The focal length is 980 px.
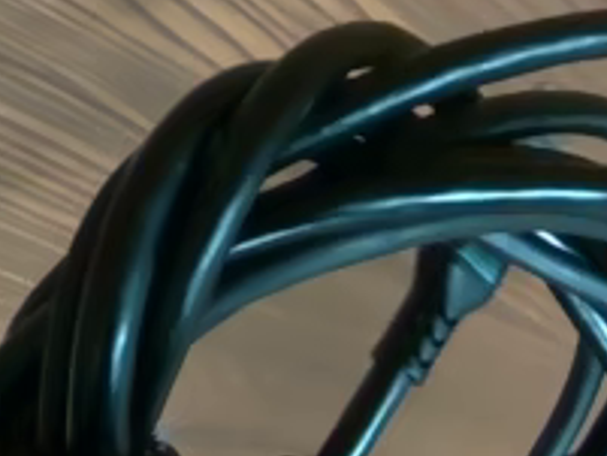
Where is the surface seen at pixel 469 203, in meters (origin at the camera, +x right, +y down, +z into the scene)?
(0.016, -0.003, 0.101)

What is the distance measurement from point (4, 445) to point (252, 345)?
0.944ft

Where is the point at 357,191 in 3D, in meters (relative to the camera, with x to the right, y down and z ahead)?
(0.005, -0.004, 0.099)

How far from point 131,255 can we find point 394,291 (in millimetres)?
335

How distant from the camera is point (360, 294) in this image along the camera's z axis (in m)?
0.40

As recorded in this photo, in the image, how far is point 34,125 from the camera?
0.27 meters

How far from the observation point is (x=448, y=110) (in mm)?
108

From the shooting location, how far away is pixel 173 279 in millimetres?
87

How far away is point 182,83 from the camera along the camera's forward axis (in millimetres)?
296

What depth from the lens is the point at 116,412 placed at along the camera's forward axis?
86mm

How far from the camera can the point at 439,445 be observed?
49.6cm

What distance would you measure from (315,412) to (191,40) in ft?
0.61

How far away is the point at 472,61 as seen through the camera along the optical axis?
108mm

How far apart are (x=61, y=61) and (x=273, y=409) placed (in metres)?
0.19

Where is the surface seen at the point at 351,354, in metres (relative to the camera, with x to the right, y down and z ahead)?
(0.017, 0.051, 0.417)

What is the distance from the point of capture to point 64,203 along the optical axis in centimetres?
28.8
